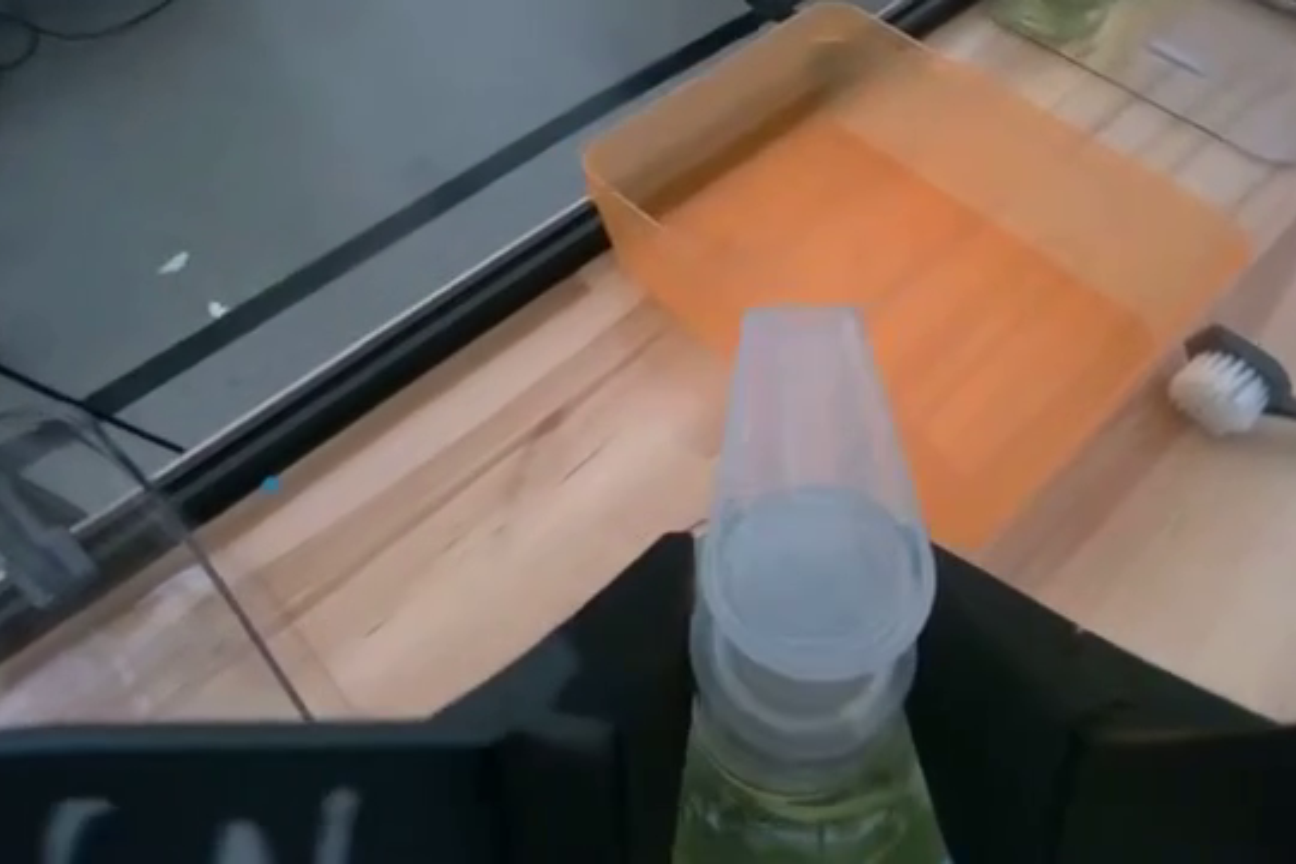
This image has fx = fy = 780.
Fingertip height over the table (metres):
0.207
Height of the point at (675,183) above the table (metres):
0.019
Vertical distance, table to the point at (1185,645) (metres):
0.000
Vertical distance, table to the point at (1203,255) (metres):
0.048
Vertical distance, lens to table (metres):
0.312
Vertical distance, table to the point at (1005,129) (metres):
0.050
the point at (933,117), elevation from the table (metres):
0.035
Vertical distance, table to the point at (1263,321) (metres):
0.000
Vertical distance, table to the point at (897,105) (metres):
0.030
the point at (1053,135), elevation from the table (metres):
0.059
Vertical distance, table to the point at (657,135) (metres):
0.049
